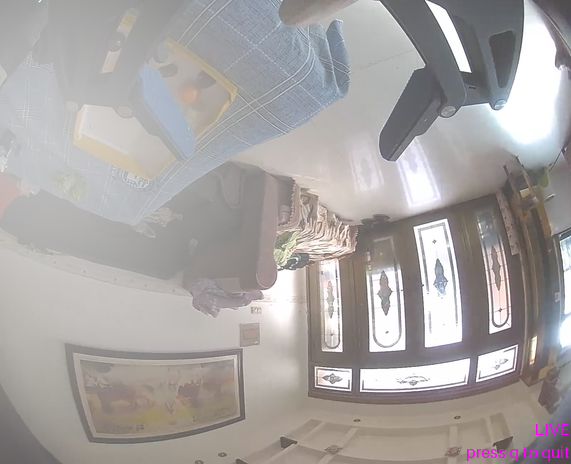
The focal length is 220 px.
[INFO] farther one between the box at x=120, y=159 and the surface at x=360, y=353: surface at x=360, y=353
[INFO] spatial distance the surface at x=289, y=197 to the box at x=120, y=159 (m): 1.52
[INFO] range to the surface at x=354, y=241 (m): 2.70
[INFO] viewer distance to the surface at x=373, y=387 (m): 2.29
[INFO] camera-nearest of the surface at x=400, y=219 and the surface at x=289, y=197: surface at x=289, y=197
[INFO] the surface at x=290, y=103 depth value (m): 0.31
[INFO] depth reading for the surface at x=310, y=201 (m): 2.03
